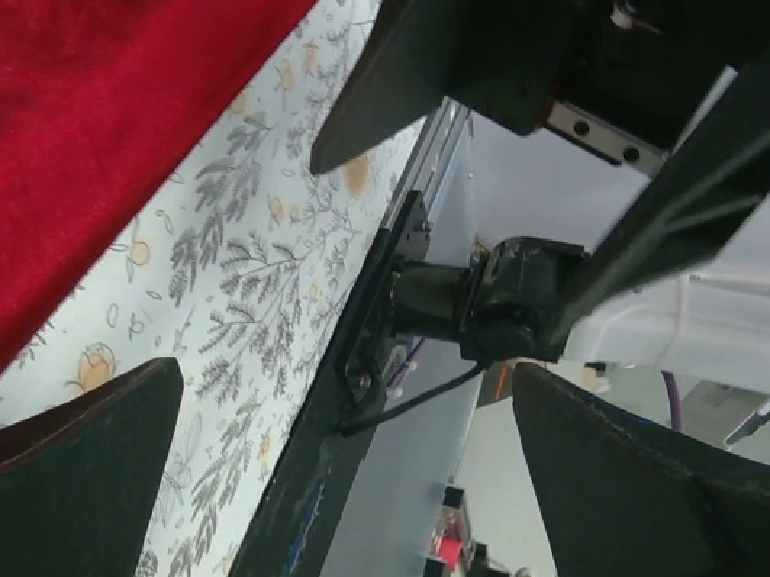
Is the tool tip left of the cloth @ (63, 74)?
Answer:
no
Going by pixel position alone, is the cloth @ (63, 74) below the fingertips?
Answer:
no
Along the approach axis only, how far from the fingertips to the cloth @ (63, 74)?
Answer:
8.3 cm
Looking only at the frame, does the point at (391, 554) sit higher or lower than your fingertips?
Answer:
lower
